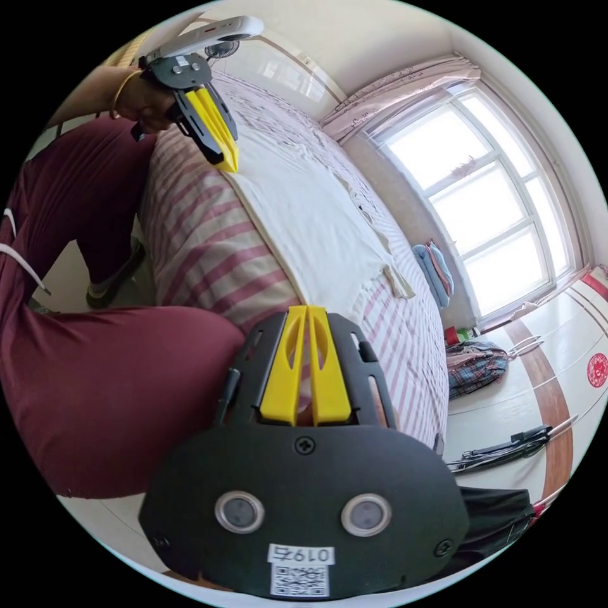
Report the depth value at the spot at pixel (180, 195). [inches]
About 7.4 in
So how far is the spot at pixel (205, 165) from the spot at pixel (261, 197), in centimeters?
About 10.5 cm
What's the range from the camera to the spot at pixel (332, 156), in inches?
About 36.7 in
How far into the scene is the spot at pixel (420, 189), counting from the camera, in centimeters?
About 160.7 cm
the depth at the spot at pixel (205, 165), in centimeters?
About 18.7 cm
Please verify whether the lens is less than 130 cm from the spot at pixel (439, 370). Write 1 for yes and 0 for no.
1
